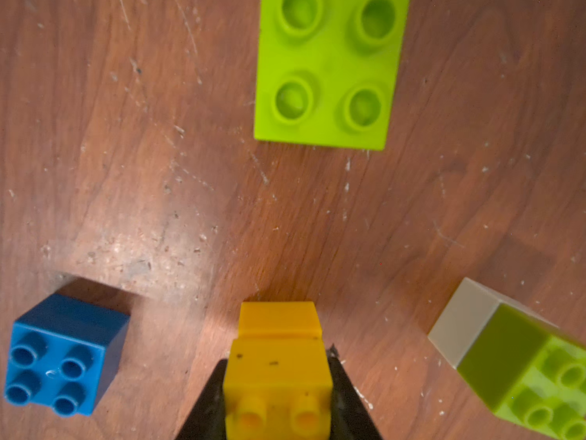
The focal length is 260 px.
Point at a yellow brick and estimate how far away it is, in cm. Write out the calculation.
Position in the image: (266, 320)
Endpoints: (239, 320), (318, 319)
Size in the image = √((318 - 239)² + (320 - 319)²) = 79 px
True size ≈ 3.0 cm
Depth = focal length · true size / size in the image = 260 · 3.0 / 79 = 9.9 cm
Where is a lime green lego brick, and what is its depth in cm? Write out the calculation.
Position in the image: (329, 51)
Endpoints: (258, 64), (396, 72)
Size in the image = √((396 - 258)² + (72 - 64)²) = 138 px
True size ≈ 3.0 cm
Depth = focal length · true size / size in the image = 260 · 3.0 / 138 = 5.7 cm
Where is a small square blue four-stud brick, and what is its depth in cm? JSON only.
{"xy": [68, 336], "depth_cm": 9.4}
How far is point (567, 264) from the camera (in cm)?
11.9
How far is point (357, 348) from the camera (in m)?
0.123
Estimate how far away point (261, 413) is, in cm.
7.4
